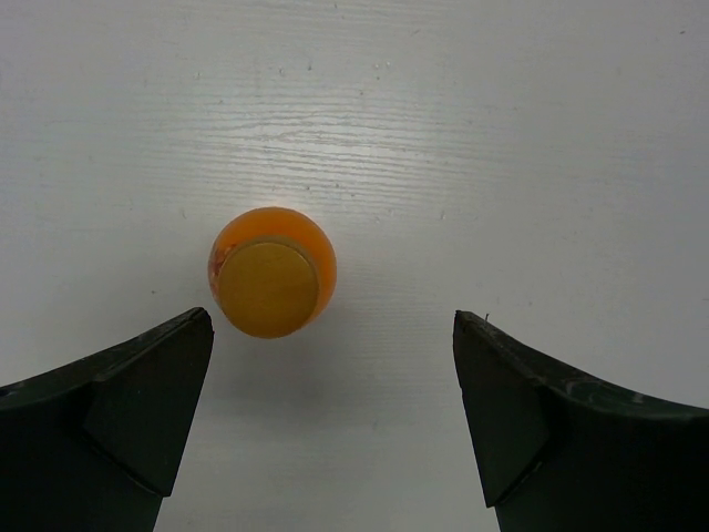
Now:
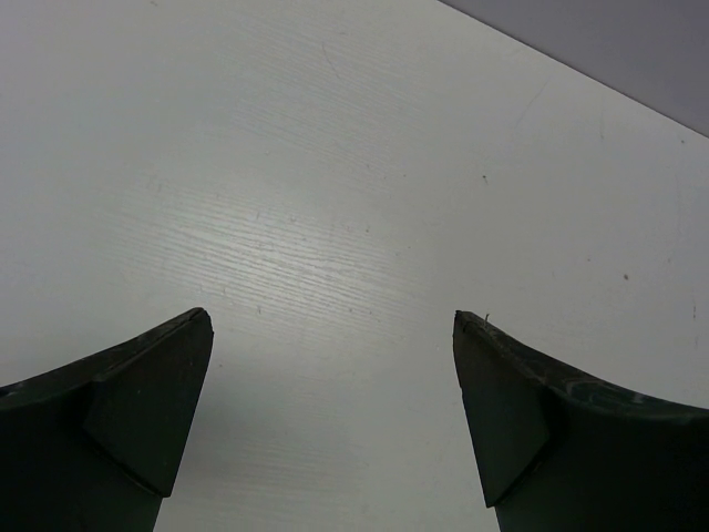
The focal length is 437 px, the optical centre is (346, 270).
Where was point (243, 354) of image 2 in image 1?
[175, 273]
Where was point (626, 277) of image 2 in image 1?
out of view
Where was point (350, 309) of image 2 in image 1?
[305, 187]
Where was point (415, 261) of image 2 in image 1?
[390, 96]
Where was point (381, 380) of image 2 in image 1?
[368, 273]
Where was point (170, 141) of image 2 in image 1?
out of view
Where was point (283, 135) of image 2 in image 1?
out of view
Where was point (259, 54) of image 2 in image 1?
out of view
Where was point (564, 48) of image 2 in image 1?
out of view
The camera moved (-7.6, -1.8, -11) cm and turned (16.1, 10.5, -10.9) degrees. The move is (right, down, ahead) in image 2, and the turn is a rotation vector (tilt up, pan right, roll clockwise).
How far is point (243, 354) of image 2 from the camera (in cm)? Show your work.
Same point in image 1: (175, 273)
Lens distortion: small
Without the rotation = (175, 273) rotated by (-16.1, -10.5, 10.9) degrees = (57, 359)
Disparity in x = 57 − 243 = -186 px
Pixels from centre = 57 − 346 = -289 px
Depth = (focal length × move right − pixels from centre × move ahead) ÷ disparity = (437 × (-7.6) − (-289) × (-11)) ÷ (-186) = (-3321.2 − 3179) ÷ (-186) = -6500.2 ÷ (-186) = 34.9 cm
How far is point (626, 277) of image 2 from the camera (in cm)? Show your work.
Same point in image 1: out of view, so can't triangulate
Estimated depth ≈ 48.1 cm
